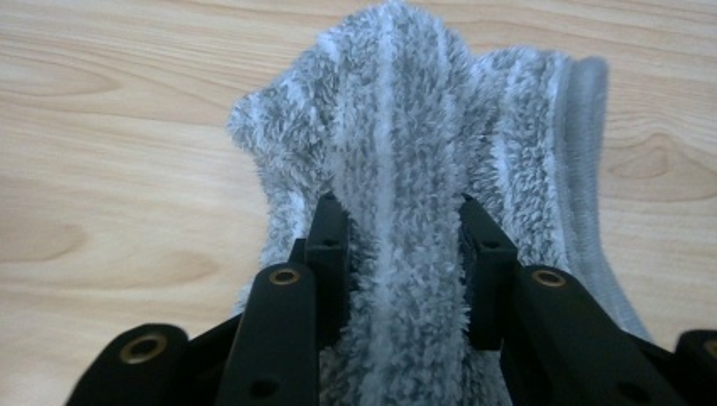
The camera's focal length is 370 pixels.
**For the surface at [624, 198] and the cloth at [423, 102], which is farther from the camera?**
The surface at [624, 198], I'd say.

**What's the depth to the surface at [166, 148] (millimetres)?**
Approximately 138 millimetres.

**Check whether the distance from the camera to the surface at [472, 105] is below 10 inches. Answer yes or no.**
yes

